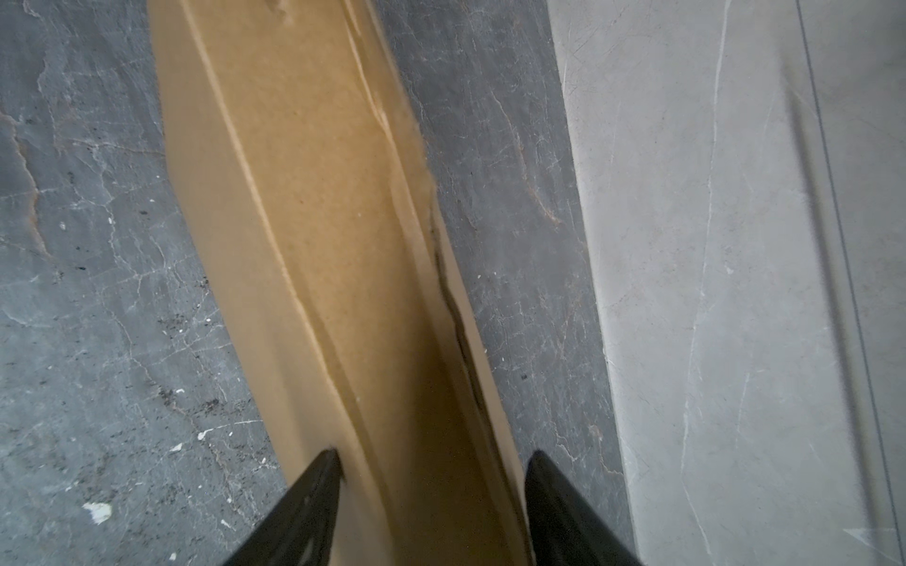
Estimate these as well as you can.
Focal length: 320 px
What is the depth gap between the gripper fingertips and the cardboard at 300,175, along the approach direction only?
approximately 1.7 cm
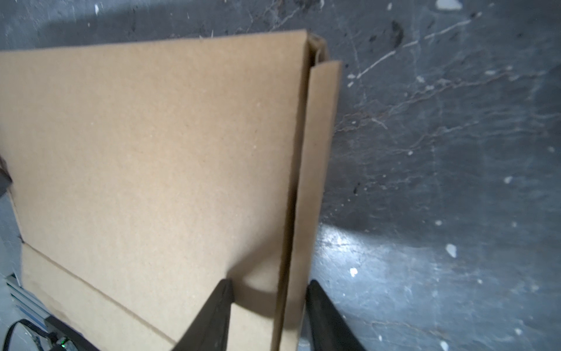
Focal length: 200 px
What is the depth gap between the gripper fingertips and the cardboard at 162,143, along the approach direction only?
approximately 2.8 cm
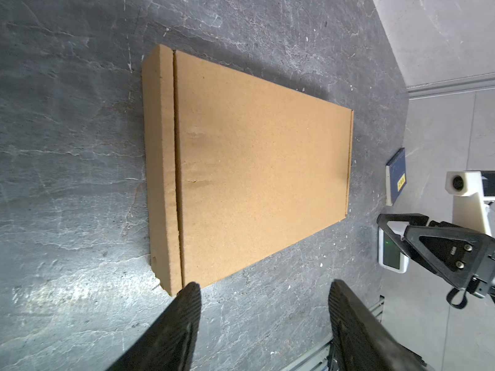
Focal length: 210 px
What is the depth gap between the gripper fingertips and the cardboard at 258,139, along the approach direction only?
approximately 12.3 cm
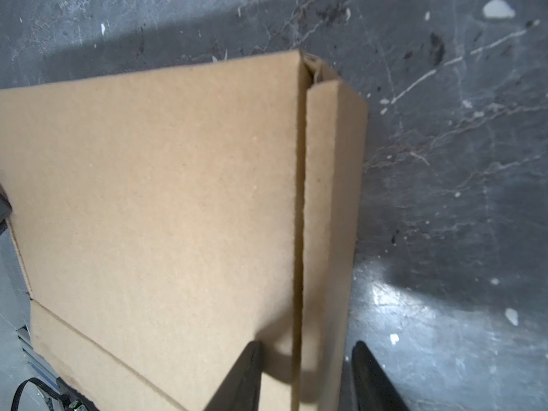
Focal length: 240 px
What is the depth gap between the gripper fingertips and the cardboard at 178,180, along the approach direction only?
approximately 2.8 cm
